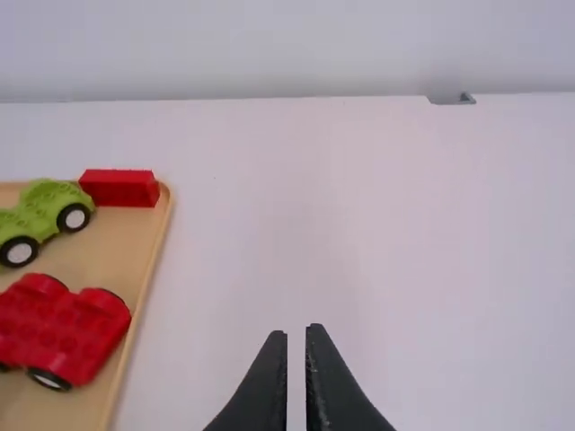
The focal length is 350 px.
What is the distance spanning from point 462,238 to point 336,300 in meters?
0.135

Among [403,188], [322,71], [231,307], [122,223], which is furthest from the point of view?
[322,71]

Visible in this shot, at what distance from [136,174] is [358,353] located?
250 millimetres

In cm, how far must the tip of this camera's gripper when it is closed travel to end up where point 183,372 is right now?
16.9

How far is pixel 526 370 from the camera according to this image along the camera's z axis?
0.234m

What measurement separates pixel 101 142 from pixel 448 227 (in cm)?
40.5

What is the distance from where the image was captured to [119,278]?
0.914ft

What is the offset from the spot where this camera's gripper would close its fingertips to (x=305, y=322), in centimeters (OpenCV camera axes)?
(0.7, 4.2, 16.3)

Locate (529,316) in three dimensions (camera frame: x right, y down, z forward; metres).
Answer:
(0.176, 0.074, 0.261)

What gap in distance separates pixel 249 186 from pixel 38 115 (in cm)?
33.6

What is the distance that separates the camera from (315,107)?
489 mm

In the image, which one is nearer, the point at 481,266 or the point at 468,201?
the point at 481,266

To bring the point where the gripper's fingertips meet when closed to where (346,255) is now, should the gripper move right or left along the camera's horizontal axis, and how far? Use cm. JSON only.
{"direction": "right", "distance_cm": 4.3}

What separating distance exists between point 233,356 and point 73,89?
48.7 cm

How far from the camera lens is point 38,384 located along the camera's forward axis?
0.221 meters

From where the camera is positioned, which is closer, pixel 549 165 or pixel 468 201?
pixel 468 201

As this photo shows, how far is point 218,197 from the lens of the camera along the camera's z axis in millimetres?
352

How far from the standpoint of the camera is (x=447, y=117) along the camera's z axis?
47.1 centimetres

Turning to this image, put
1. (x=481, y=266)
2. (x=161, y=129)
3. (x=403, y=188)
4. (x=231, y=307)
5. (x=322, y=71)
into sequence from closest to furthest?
(x=231, y=307) < (x=481, y=266) < (x=403, y=188) < (x=161, y=129) < (x=322, y=71)

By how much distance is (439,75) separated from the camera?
526mm

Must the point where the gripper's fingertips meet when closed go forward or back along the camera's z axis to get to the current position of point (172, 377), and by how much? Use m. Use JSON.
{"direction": "forward", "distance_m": 0.134}

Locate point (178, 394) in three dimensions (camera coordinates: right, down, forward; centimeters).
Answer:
(-7.4, 11.2, 22.1)

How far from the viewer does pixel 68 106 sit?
1.610ft

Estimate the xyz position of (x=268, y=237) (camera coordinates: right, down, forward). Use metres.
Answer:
(-0.024, 0.017, 0.316)

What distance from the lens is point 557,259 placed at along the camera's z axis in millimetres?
299

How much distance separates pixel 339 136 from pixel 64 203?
0.300 m

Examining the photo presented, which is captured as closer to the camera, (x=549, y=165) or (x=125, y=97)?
(x=549, y=165)
